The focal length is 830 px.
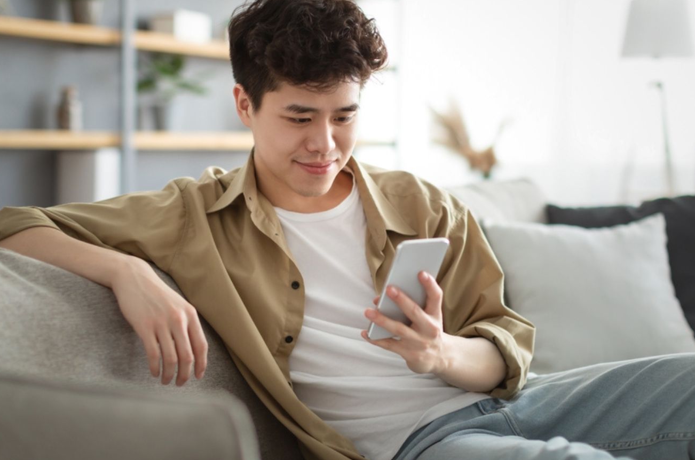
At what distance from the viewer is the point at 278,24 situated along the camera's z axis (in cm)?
149

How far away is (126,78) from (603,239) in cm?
243

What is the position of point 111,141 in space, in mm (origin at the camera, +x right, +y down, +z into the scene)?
(-1069, -403, 3810)

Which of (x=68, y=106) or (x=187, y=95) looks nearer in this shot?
(x=68, y=106)

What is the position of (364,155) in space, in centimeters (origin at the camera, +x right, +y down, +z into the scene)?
(11, -50, 558)

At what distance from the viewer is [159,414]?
0.76 metres

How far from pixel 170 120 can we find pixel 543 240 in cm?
256

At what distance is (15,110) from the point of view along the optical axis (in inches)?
148

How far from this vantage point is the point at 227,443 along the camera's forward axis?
29.5 inches

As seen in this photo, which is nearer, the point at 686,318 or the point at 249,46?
the point at 249,46

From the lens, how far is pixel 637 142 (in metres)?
5.07

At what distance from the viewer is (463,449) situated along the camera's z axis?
128cm

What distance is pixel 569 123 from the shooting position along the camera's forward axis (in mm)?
5346

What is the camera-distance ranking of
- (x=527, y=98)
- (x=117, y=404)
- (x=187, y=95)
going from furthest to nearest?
1. (x=527, y=98)
2. (x=187, y=95)
3. (x=117, y=404)

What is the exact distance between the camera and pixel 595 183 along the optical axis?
5.27m

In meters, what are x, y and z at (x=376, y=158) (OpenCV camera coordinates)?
(0.20, -0.48, 5.66)

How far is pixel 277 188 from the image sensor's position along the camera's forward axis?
1585 millimetres

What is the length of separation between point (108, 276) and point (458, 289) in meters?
0.62

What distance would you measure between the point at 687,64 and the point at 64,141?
11.4ft

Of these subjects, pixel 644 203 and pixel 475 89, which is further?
pixel 475 89

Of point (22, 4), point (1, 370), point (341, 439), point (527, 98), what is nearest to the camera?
point (1, 370)

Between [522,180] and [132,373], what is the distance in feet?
5.30

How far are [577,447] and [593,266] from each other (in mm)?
1052
